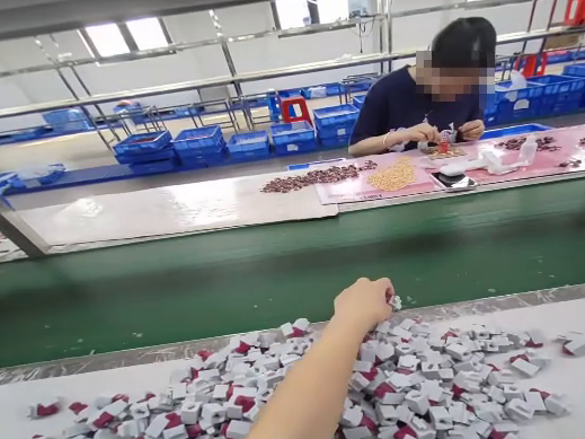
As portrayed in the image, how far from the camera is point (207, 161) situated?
4051 mm

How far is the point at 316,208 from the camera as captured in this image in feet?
2.830

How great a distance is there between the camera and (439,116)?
4.074ft

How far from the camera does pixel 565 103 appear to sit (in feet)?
12.632

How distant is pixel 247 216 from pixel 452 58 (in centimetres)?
72.4

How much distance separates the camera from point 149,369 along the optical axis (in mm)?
441

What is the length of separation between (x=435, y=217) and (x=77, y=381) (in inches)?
28.23

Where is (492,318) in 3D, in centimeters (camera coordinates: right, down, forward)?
(25.5, 16.3, 40.8)

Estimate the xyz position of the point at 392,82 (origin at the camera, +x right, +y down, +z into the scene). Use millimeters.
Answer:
(315, -537, 1231)

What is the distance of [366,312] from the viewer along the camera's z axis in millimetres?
352

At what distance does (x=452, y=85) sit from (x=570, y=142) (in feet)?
1.330

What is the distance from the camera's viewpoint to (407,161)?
1088 mm

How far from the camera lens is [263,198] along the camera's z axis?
0.987m

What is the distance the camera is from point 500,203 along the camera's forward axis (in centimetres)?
75.9

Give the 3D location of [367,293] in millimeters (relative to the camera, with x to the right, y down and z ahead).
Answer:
(87, 112, 392)
